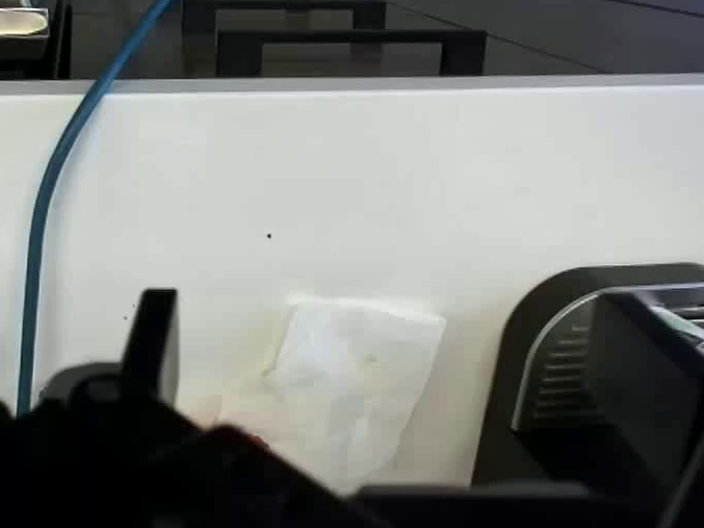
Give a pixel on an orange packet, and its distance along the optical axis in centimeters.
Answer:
I can't spot any orange packet.
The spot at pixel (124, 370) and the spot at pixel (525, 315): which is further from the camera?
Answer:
the spot at pixel (525, 315)
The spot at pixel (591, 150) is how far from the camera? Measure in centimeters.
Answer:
about 56.4 cm
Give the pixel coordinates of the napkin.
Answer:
(362, 373)
